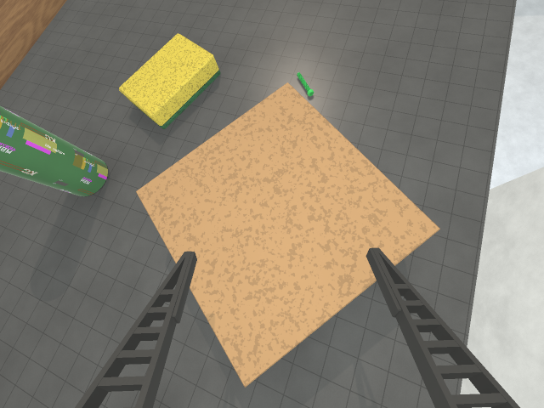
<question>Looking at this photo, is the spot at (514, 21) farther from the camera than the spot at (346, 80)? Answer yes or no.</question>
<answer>yes</answer>
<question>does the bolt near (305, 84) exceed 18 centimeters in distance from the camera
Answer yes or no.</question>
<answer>yes</answer>
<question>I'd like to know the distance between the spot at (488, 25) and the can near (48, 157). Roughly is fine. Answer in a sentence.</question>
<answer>The real-world distance between the spot at (488, 25) and the can near (48, 157) is approximately 52 centimeters.</answer>
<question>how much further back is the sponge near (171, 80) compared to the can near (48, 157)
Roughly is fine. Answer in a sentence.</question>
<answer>Along the depth axis, the sponge near (171, 80) lies beyond the can near (48, 157) by 6 centimeters.</answer>
